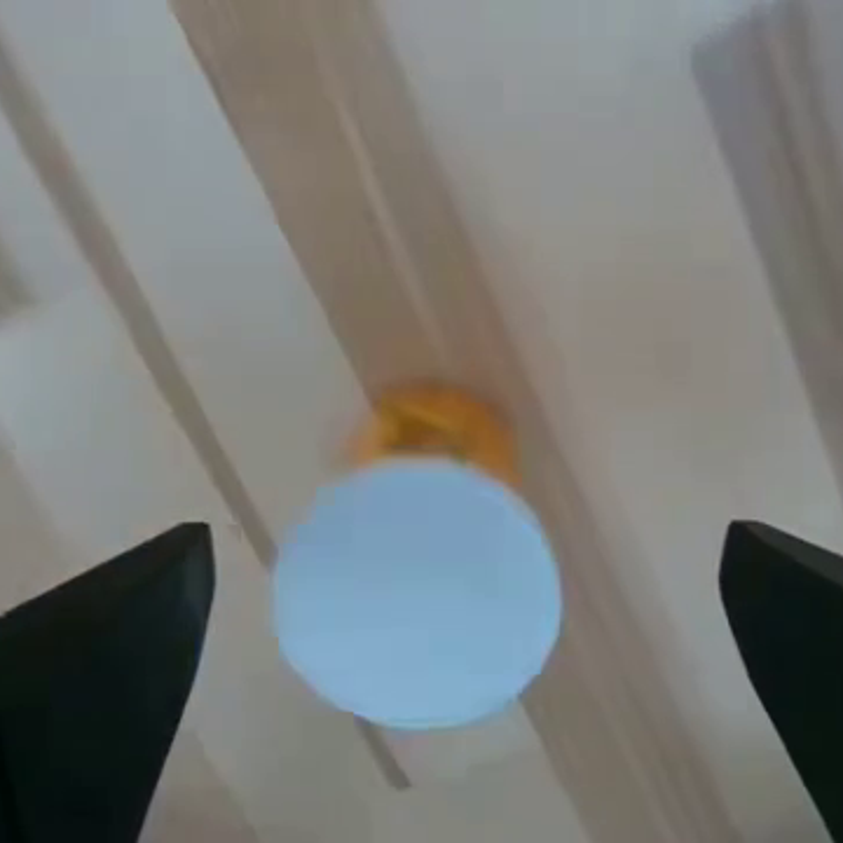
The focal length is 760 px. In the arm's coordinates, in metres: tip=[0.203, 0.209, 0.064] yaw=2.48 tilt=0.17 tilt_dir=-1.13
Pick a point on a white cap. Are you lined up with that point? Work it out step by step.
White cap: pixel (420, 591)
Where the gripper would land: (480, 534)
Offset right in the picture ~ -0.008 m
Offset up in the picture ~ -0.010 m
Picture right, in the arm's axes = (cos(yaw), sin(yaw)) = (cos(2.48), sin(2.48)) = (-0.789, 0.614)
Picture up, in the arm's axes = (-sin(yaw), cos(yaw)) = (-0.614, -0.789)
Move = offset right * picture right + offset up * picture up = -0.008 * (-0.789, 0.614) + (-0.010) * (-0.614, -0.789) = (0.012, 0.003) m
New position = tip + move = (0.203, 0.209) + (0.012, 0.003) = (0.215, 0.212) m
Length of the move = sqrt(0.012**2 + 0.003**2) = 0.012 m
Lined up (within 0.02 m)? 0.012 < 0.02, so yes
